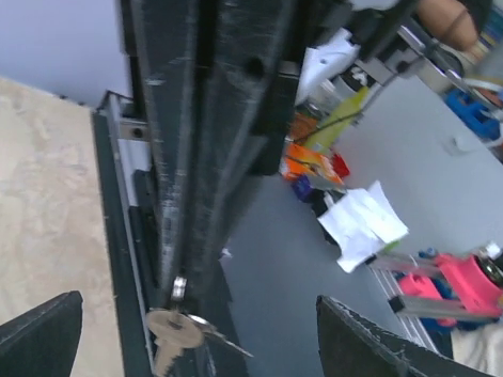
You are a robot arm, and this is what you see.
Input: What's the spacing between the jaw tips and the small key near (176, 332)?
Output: 13 mm.
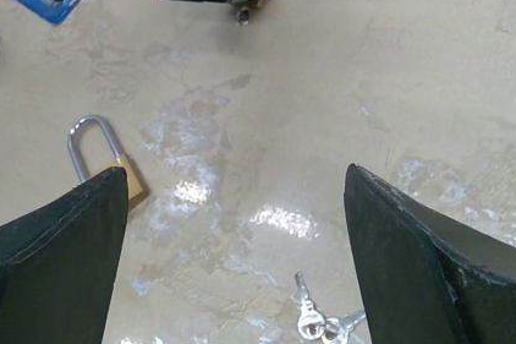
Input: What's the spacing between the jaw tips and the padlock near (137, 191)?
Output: 277 mm.
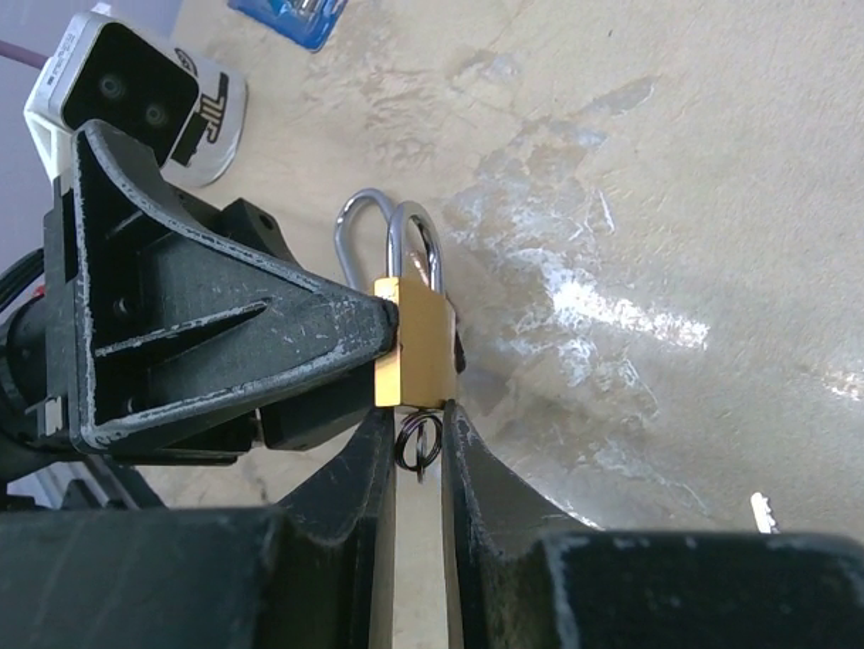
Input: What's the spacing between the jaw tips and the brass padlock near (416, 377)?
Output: 17 mm.
